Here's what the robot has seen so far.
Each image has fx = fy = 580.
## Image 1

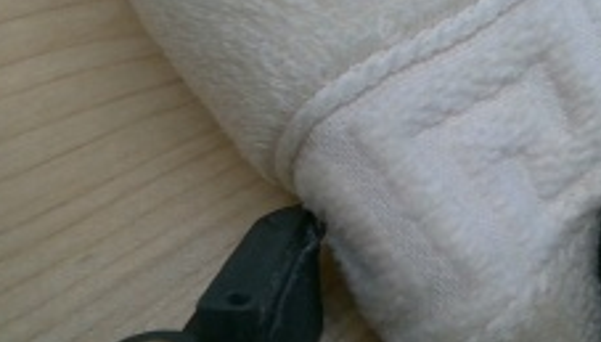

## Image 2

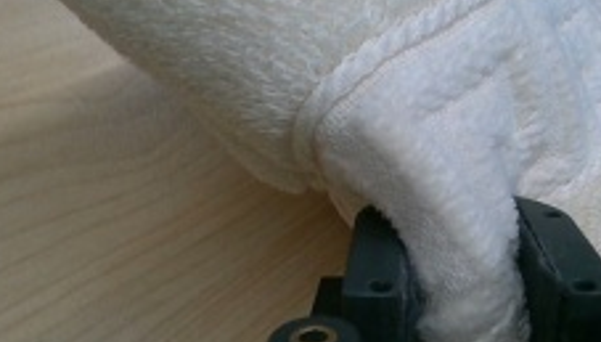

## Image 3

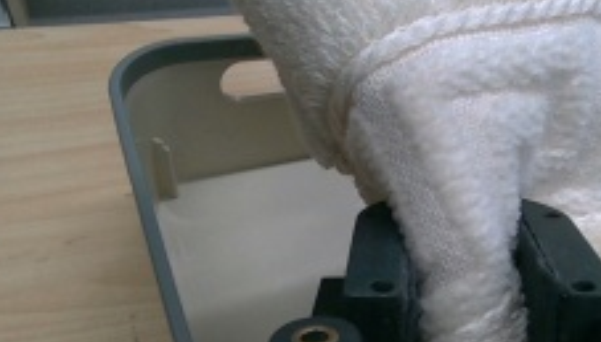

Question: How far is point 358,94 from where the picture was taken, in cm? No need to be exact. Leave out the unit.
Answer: 9

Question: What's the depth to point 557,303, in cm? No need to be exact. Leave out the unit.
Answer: 7

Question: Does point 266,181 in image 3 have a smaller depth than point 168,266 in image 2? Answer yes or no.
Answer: No

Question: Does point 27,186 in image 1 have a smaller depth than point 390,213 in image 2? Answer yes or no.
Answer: No

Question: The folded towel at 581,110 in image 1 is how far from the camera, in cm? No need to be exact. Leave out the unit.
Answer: 10

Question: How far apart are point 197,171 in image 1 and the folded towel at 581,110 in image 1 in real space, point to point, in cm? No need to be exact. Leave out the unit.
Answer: 8

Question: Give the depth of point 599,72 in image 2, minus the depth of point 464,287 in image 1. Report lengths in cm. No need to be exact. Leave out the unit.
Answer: 7

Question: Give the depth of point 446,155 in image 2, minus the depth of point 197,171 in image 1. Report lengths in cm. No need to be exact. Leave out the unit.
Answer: -3

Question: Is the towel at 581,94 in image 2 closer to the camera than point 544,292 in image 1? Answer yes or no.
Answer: No

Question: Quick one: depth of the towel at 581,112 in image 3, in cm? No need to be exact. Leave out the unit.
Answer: 10

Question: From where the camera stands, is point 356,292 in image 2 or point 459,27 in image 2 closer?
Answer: point 356,292 in image 2

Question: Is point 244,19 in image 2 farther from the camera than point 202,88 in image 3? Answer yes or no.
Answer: No

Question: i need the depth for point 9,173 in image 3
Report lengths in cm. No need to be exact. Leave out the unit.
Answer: 35

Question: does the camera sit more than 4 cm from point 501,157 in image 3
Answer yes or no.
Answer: Yes

